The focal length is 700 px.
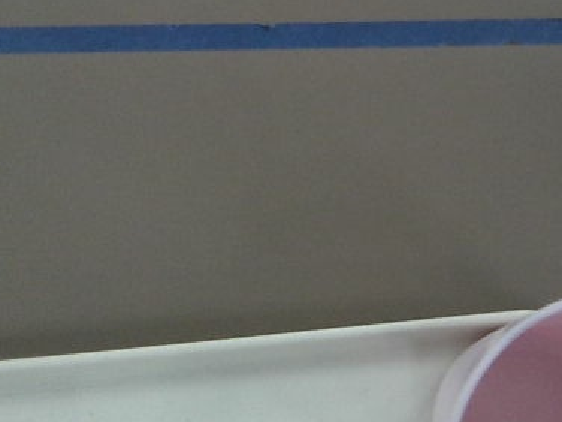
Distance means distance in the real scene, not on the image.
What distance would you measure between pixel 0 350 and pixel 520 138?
0.595 feet

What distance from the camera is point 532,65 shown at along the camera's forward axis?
23.1 cm

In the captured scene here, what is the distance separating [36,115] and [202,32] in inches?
2.44

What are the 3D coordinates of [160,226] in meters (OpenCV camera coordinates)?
(-0.039, 0.005, 0.234)

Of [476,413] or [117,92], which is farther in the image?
[117,92]

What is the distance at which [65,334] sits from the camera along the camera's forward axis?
0.231 m

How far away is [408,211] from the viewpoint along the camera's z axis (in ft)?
0.747

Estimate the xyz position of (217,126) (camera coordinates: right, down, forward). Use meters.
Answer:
(-0.021, -0.029, 0.237)

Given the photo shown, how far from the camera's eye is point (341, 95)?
23.5 cm

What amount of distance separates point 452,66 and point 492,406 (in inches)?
4.42

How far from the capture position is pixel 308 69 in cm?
23.7

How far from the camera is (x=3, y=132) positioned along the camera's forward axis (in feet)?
0.796

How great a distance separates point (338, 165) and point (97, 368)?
0.323ft

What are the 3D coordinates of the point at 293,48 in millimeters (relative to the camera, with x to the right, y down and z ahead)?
(4, -56, 239)

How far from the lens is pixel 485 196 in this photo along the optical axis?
22.6 cm

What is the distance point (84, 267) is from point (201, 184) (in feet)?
0.148

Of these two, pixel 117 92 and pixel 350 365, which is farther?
pixel 117 92

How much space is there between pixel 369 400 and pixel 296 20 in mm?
129

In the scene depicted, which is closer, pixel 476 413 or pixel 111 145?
pixel 476 413

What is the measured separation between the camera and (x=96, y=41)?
245 millimetres

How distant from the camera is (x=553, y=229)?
0.731 feet
